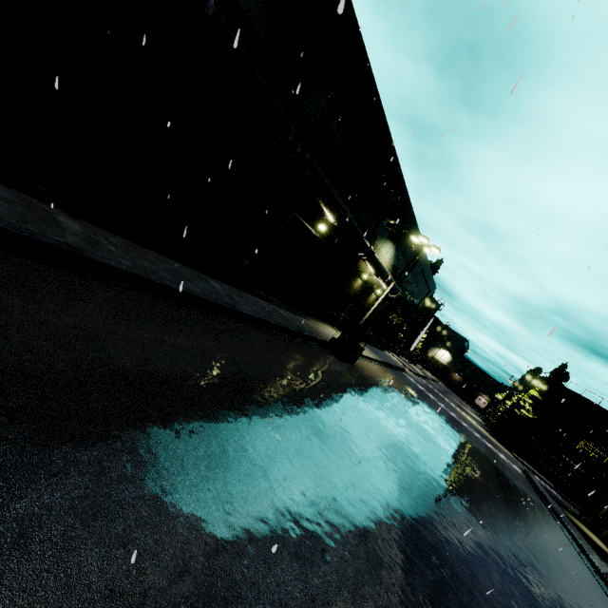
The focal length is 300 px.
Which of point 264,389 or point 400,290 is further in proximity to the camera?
point 400,290

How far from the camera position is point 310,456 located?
6.10 metres

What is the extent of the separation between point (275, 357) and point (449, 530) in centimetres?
640

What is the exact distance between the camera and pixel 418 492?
8.23 m

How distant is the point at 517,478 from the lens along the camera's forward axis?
24078 millimetres

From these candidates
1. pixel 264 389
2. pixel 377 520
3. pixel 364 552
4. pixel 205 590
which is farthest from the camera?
pixel 264 389

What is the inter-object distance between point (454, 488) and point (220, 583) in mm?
10539

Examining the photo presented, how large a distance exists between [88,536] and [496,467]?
2613 centimetres

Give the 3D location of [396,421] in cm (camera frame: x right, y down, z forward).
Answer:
(411, 520, 1348)

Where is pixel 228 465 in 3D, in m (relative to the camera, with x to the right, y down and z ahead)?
(-1.09, 2.33, 4.40)

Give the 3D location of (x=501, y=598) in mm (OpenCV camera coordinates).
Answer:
(4106, 6144, 6332)

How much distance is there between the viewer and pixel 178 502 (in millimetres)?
3402

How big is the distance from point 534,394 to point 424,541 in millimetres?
49127

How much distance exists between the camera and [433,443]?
1472 cm

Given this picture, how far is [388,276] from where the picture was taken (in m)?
24.2

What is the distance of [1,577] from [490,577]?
353 inches

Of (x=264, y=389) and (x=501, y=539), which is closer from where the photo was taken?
(x=264, y=389)

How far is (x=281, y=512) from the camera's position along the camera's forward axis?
4305mm

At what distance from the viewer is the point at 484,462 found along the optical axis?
66.3 feet

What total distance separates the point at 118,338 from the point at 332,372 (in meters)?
9.52

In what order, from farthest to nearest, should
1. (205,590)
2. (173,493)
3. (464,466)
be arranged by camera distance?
(464,466), (173,493), (205,590)

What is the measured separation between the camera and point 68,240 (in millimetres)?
6480

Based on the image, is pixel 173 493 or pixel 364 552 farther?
pixel 364 552
